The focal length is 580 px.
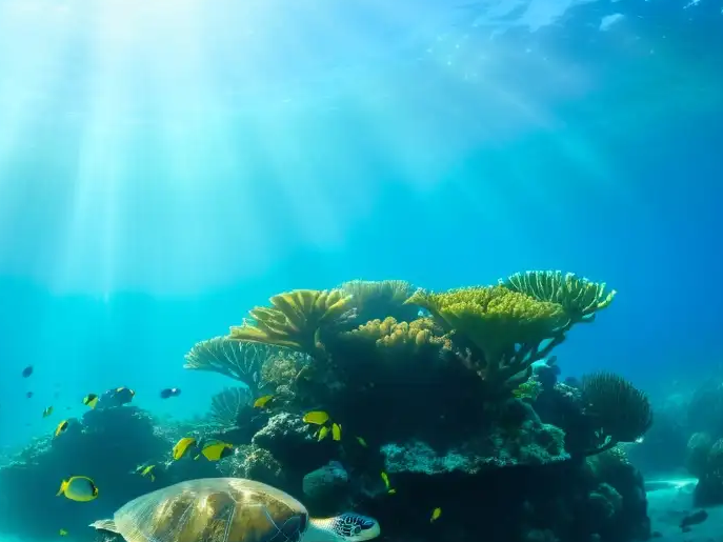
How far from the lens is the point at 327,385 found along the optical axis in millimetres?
7923

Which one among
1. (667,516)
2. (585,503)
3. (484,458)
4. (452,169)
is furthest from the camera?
(452,169)

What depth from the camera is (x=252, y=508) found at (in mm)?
5460

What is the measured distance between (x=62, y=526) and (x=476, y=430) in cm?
1150

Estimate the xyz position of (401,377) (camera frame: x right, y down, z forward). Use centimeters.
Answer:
(54, 146, 789)

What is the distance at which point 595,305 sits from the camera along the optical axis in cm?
818

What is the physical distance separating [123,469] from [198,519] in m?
8.83

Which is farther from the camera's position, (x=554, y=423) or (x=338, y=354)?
(x=554, y=423)

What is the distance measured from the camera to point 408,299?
9.26 metres

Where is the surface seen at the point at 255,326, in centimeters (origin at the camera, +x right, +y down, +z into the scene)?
(-159, 84, 857)

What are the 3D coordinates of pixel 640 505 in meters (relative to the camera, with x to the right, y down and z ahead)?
(4.68, 3.96, 9.78)

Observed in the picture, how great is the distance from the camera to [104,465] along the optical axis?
13302mm

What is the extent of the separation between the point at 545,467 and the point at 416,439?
6.46 ft

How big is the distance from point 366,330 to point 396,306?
7.23 feet

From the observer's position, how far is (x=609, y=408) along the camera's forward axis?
9.40 m

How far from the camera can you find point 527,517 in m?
7.76

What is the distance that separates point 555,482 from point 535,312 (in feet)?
9.57

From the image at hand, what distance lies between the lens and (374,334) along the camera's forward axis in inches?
313

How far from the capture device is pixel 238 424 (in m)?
9.67

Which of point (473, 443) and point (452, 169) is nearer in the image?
point (473, 443)

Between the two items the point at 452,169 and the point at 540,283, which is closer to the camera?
the point at 540,283

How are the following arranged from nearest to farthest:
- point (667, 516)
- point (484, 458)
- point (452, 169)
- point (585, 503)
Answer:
point (484, 458), point (585, 503), point (667, 516), point (452, 169)

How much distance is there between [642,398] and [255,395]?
22.8 feet
